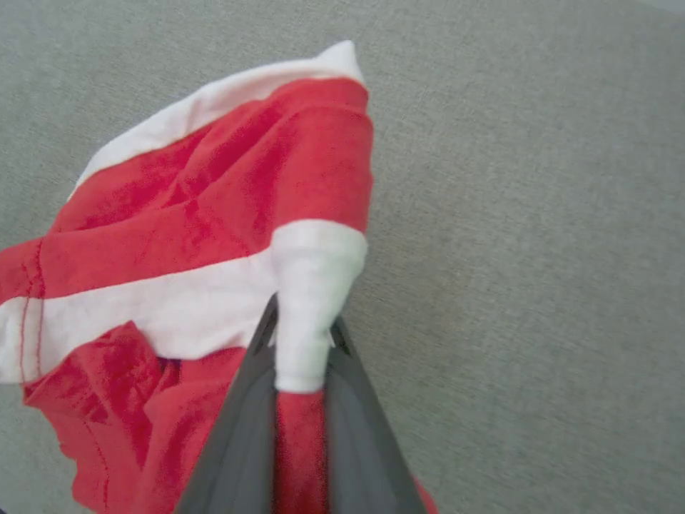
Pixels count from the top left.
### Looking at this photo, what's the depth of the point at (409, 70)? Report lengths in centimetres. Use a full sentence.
The point at (409, 70) is at a depth of 22.0 cm.

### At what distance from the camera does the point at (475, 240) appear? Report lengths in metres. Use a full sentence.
The distance between the lens and the point at (475, 240) is 0.184 m.

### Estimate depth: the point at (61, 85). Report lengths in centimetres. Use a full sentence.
Relative to the camera, the point at (61, 85) sits at a depth of 21.2 cm.

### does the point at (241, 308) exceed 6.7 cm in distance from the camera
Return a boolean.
true

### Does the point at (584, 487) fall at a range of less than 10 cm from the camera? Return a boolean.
false

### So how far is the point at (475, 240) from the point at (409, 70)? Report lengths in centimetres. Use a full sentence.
The Euclidean distance from the point at (475, 240) to the point at (409, 70) measures 11.5 cm.

